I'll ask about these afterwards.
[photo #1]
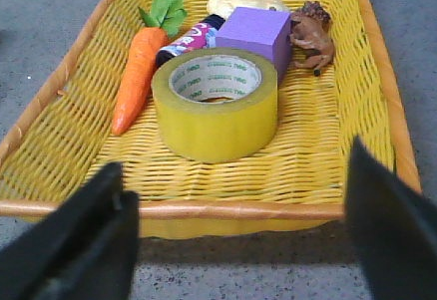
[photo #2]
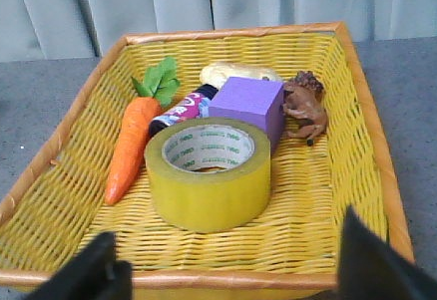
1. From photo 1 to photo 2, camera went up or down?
Up.
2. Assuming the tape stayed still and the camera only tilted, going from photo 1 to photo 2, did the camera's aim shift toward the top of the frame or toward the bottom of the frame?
Toward the top of the frame.
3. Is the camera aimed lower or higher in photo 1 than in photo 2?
Lower.
